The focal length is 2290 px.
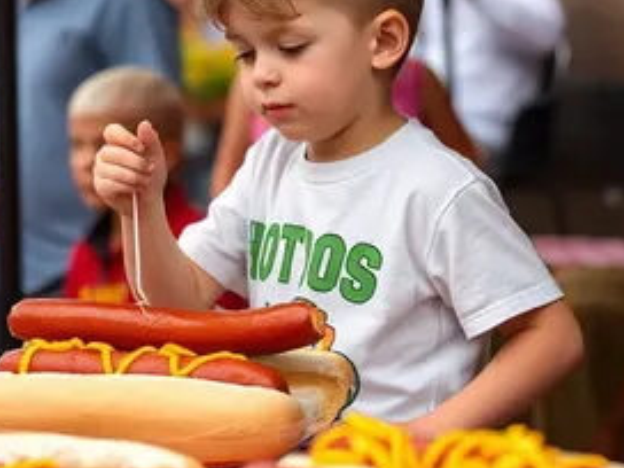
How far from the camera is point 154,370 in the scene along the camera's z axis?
2.52 metres

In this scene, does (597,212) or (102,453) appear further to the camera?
(597,212)

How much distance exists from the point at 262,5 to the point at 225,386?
0.58m

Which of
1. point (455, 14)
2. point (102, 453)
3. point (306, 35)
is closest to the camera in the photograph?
point (102, 453)

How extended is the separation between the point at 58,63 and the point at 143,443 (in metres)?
3.57

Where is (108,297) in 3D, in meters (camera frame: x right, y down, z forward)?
(-0.39, 0.12, 4.34)

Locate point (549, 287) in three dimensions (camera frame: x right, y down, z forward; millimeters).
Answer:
(297, 67, 2875)

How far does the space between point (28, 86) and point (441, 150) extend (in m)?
3.10

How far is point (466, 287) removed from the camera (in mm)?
2854

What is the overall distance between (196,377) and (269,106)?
49cm

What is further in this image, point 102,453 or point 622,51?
point 622,51

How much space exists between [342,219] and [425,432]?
543 millimetres

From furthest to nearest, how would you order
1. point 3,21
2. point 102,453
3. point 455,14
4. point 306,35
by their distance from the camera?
point 455,14
point 3,21
point 306,35
point 102,453

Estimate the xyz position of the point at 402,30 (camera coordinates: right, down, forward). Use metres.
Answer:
(0.12, -0.26, 2.97)

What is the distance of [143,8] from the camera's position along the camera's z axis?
19.4 ft

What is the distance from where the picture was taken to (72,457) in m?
2.35

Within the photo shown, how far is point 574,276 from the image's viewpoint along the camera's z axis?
5.77 m

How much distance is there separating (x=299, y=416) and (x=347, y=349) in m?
0.41

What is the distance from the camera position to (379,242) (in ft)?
9.56

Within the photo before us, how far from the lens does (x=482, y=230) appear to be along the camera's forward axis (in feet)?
9.48

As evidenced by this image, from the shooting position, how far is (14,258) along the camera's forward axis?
16.2ft

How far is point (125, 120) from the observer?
193 inches

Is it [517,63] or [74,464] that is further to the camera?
[517,63]
